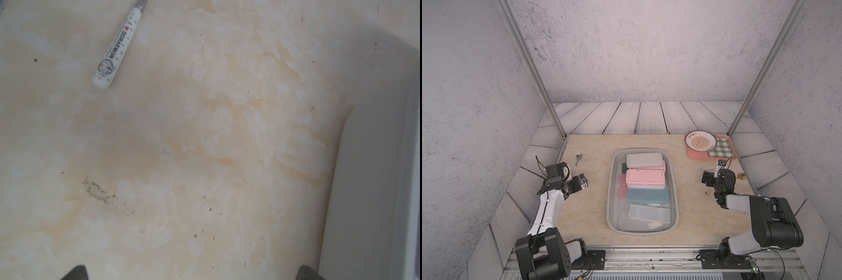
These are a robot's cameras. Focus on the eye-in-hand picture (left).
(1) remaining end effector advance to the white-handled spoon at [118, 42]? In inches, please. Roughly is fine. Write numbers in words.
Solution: Six inches.
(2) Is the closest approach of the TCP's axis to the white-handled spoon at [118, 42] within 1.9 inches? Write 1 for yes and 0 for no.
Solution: 0
